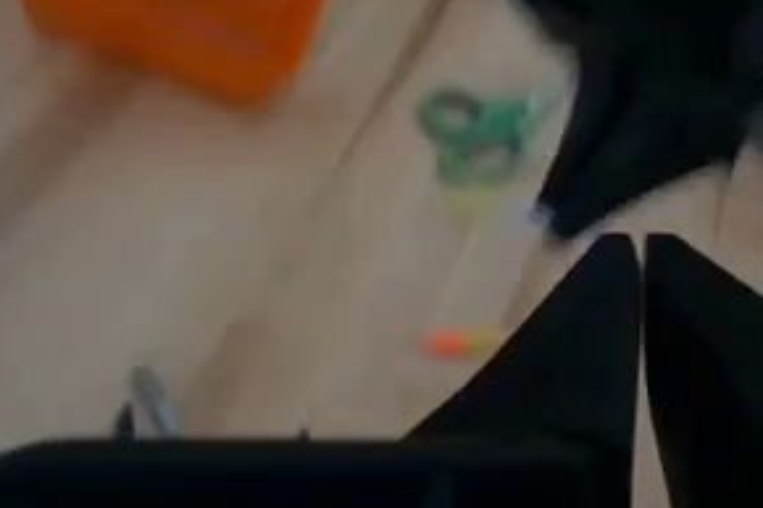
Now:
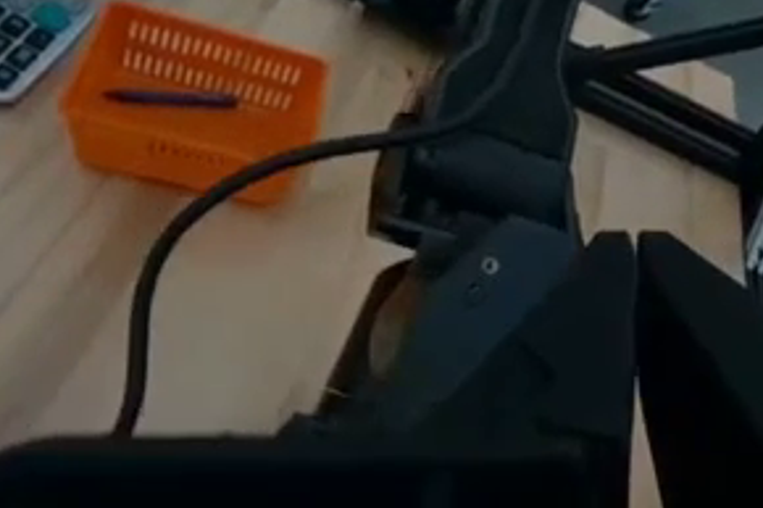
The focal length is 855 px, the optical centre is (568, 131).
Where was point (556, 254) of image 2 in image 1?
moved
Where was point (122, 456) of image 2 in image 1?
on the gripper
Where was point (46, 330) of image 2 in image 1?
out of view
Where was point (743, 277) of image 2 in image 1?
out of view
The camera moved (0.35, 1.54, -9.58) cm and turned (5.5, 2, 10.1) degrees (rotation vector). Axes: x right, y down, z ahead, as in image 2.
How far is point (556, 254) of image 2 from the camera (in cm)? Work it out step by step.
Match in image 1: it moved, so can't triangulate
Depth ≈ 26.7 cm
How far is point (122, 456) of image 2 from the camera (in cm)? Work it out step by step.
Match in image 1: it moves with the camera, so can't triangulate
Depth ≈ 3.5 cm
